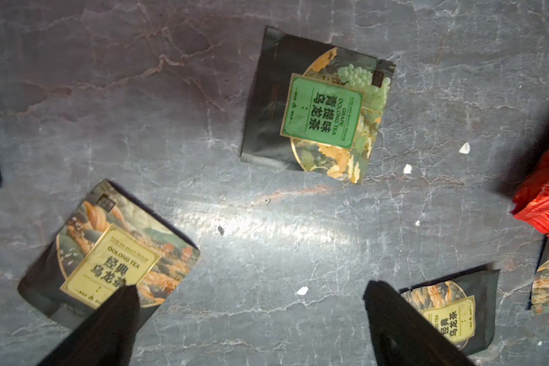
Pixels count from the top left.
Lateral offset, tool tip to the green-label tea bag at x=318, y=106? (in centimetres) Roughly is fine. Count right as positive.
4
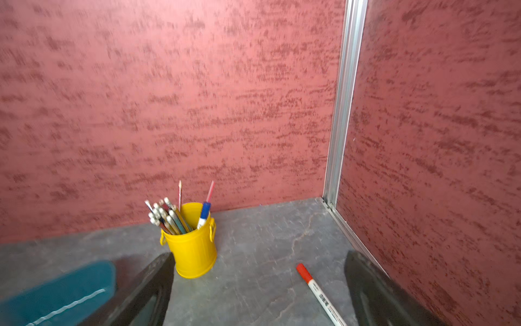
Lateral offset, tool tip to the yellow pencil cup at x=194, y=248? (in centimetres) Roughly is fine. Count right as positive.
-13
